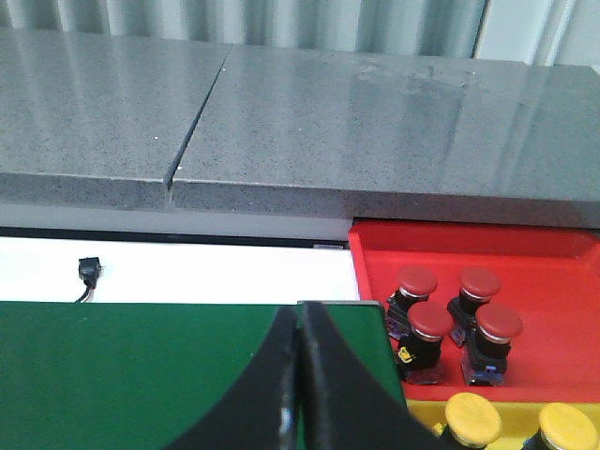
Would cropping away the left half of this picture keep the part of the red tray near <547, 267> in view?
=> Yes
If you faced the camera, which of your ears, right or left, would be farther from the yellow button near <473, 419>?
=> Right
Which way must the camera pan, right or left, for the red tray near <547, 267> to leave the frame without ever passing the middle?
=> Left
